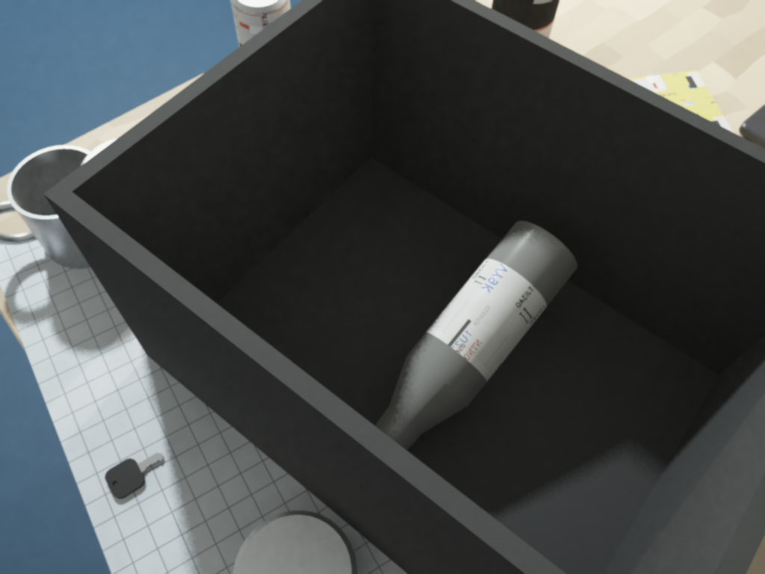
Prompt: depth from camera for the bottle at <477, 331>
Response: 0.507 metres

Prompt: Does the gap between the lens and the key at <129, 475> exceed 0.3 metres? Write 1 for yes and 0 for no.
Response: 1

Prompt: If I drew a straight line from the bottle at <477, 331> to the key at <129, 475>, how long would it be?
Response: 0.287 metres

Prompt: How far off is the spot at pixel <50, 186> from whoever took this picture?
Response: 0.622 metres

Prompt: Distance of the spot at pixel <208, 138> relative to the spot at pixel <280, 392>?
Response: 0.202 metres

